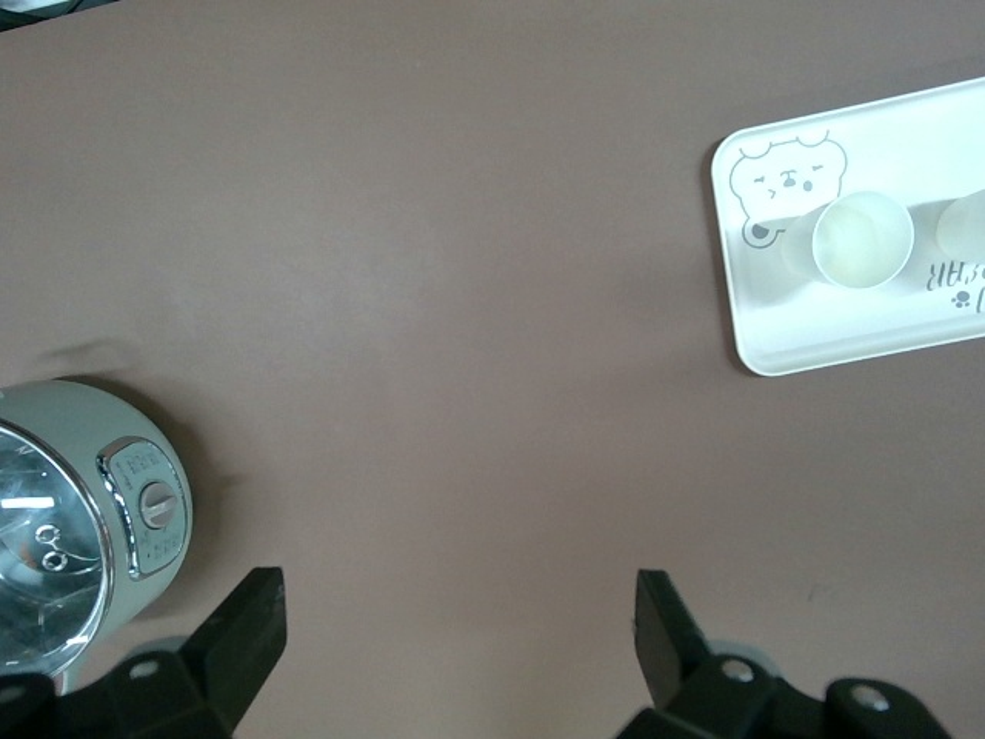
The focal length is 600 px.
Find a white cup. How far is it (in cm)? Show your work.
Position in the image: (853, 242)
Opposite edges: (830, 203), (872, 286)
Size in the image = sqrt((872 - 830)**2 + (286 - 203)**2) = 93 px
Real size ~ 7.9 cm
Depth = focal length * real size / size in the image = 600 * 7.9 / 93 = 51.0 cm
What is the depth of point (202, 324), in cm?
57.5
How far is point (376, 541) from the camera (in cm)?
60.1
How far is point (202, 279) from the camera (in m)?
0.568
